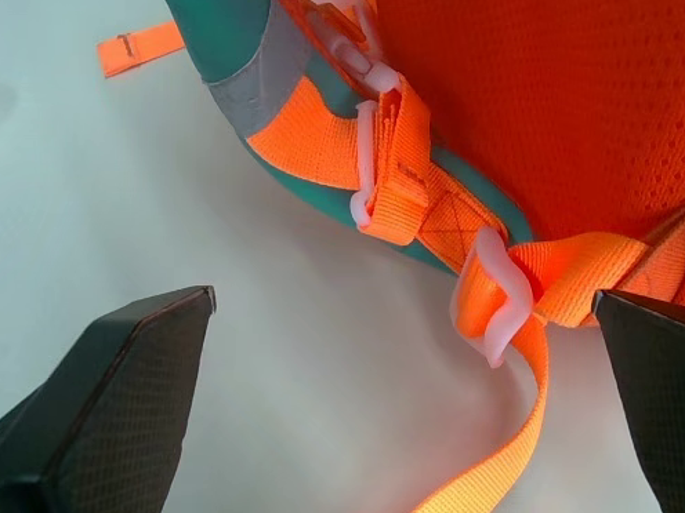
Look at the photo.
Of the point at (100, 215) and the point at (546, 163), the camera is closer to the point at (546, 163).
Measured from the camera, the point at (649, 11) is 91 millimetres away.
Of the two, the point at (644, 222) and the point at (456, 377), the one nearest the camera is the point at (644, 222).
